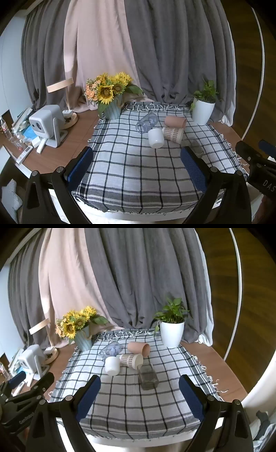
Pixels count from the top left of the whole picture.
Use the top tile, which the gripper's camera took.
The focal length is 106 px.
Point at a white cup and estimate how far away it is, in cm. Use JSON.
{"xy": [156, 138], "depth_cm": 40.8}
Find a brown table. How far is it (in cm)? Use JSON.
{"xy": [72, 143], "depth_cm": 45.0}
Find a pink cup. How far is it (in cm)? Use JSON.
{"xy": [174, 121], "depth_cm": 50.6}
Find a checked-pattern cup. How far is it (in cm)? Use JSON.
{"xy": [172, 134], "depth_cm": 43.1}
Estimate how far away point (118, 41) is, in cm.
50.0
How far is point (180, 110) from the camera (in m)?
0.701
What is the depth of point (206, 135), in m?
0.474
